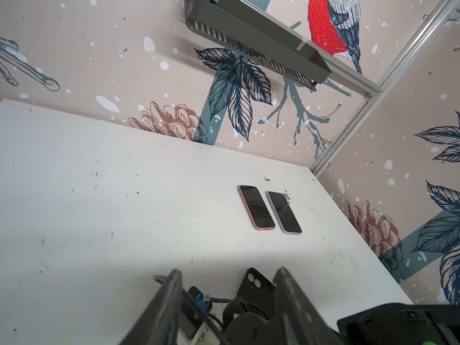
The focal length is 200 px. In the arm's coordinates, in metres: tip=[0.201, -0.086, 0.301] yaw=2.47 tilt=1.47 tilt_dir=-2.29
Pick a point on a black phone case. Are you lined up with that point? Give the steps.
Black phone case: pixel (254, 285)
Where the gripper would land if lowered straight down: below the picture
Gap right in the picture ≈ 0.196 m
Gap up in the picture ≈ 0.170 m
Picture right, in the arm's axes = (cos(yaw), sin(yaw)) = (cos(2.47), sin(2.47)) = (-0.783, 0.622)
Picture up, in the arm's axes = (-sin(yaw), cos(yaw)) = (-0.622, -0.783)
Move = gap right · picture right + gap up · picture up = 0.196 · (-0.783, 0.622) + 0.170 · (-0.622, -0.783) = (-0.259, -0.011) m
Target = tip + move = (0.201, -0.086) + (-0.259, -0.011) = (-0.058, -0.097) m
Distance to move = √((-0.259)² + (-0.011)²) = 0.259 m
Lined up (within 0.02 m)? 0.259 ≥ 0.02, so no
